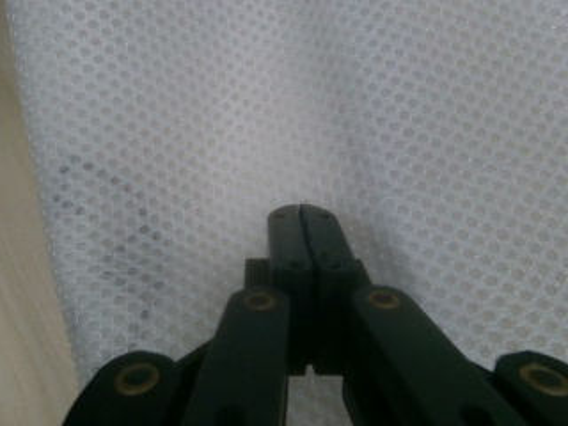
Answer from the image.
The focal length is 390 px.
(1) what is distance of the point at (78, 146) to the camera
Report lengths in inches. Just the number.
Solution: 3.9
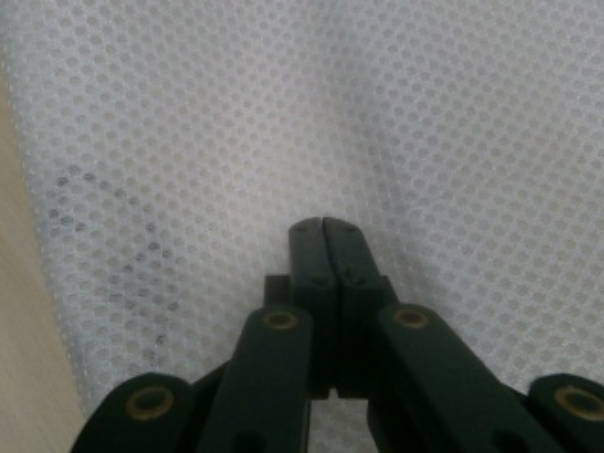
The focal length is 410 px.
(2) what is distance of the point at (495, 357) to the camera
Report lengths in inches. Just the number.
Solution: 3.7
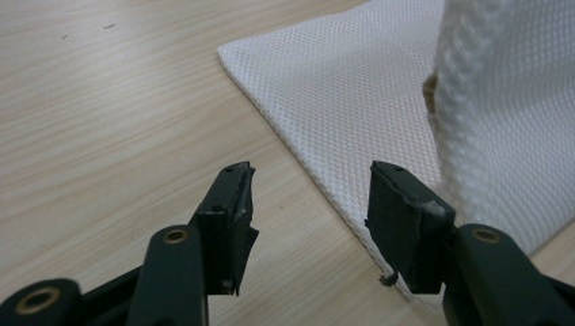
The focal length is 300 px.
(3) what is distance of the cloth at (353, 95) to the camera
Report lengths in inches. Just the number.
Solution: 8.3
